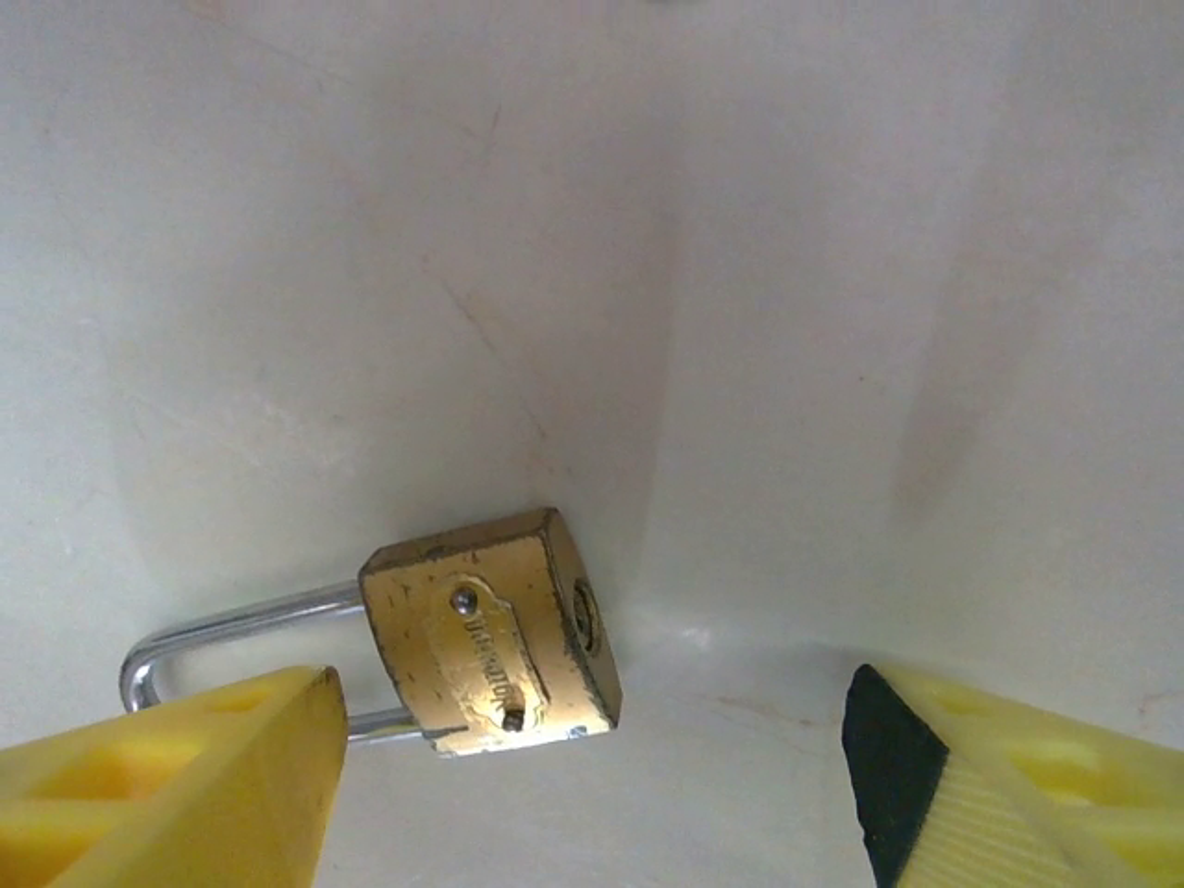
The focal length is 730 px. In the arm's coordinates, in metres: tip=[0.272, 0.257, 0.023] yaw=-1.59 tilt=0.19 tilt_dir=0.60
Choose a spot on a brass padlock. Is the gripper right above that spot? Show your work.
Brass padlock: at (483, 611)
Going straight down, the gripper lands at: (598, 703)
Offset right in the picture ≈ -0.014 m
Offset up in the picture ≈ 0.015 m
Picture right, in the arm's axes = (cos(yaw), sin(yaw)) = (cos(-1.59), sin(-1.59)) = (-0.019, -1.000)
Picture up, in the arm's axes = (-sin(yaw), cos(yaw)) = (1.000, -0.019)
Move = offset right × picture right + offset up × picture up = -0.014 × (-0.019, -1.000) + 0.015 × (1.000, -0.019) = (0.015, 0.014) m
New position = tip + move = (0.272, 0.257) + (0.015, 0.014) = (0.287, 0.271) m
Length of the move = √(0.015² + 0.014²) = 0.021 m
Lined up (within 0.02 m)? 0.021 ≥ 0.02, so no
